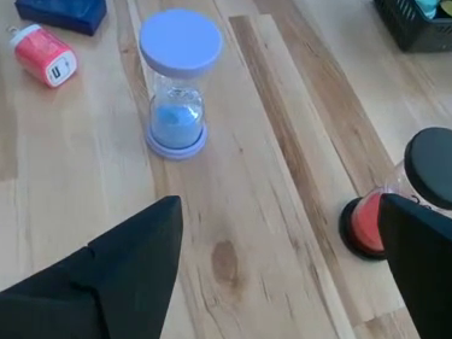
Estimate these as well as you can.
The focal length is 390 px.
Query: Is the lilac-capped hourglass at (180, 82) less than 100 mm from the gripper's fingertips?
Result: no
